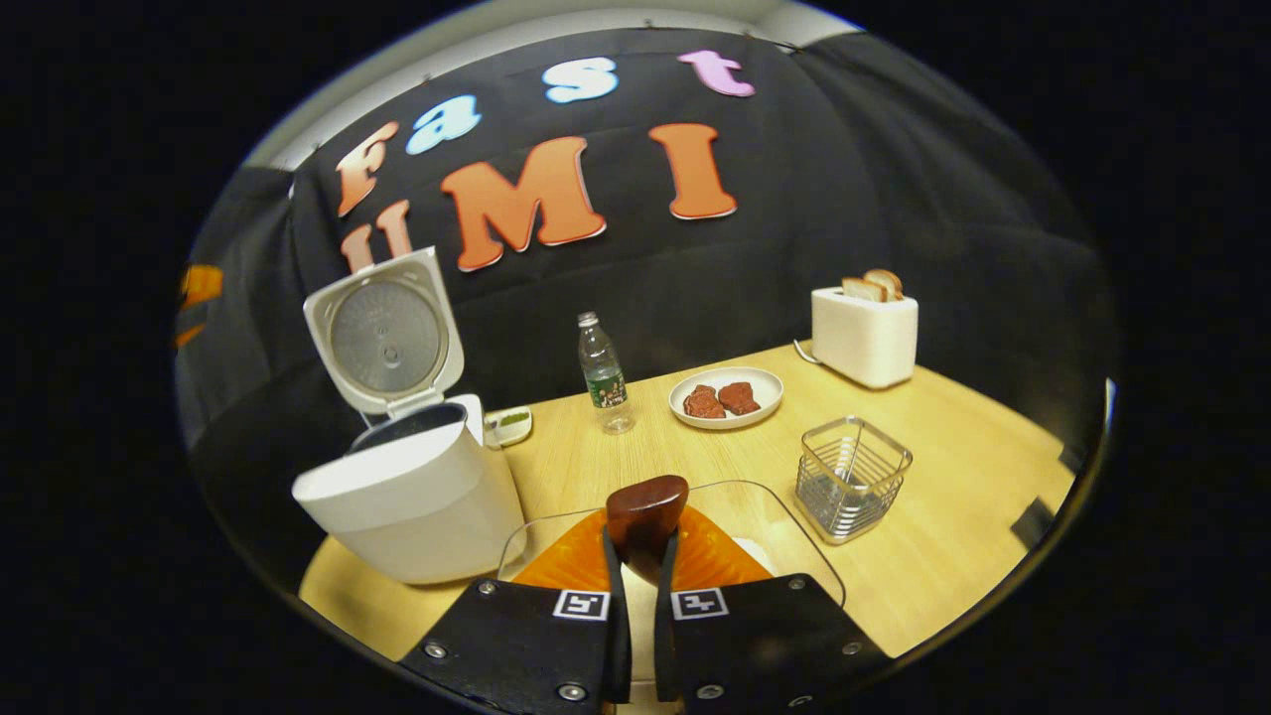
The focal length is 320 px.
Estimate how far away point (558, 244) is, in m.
0.661
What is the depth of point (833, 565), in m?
0.189
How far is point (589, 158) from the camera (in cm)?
58.5
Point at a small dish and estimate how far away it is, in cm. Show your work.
Pixel: (717, 378)
Edge pixels: (668, 402), (782, 394)
Span in pixels = sqrt((782 - 668)^2 + (402 - 394)^2) = 114 px
True span ≈ 20.6 cm
Distance = focal length * true span / span in pixels = 320 * 20.6 / 114 = 57.8 cm
